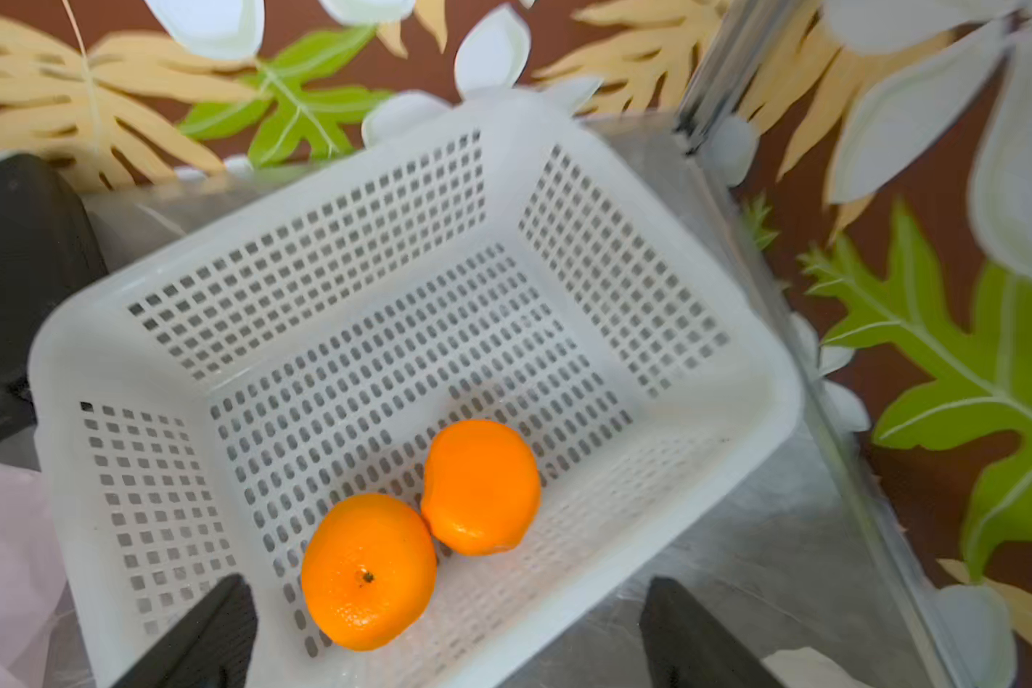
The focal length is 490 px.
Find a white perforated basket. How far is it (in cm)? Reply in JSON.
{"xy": [324, 252], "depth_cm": 33.7}
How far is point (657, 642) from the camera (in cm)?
8.9
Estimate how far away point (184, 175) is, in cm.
46.2
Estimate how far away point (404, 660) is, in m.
0.25
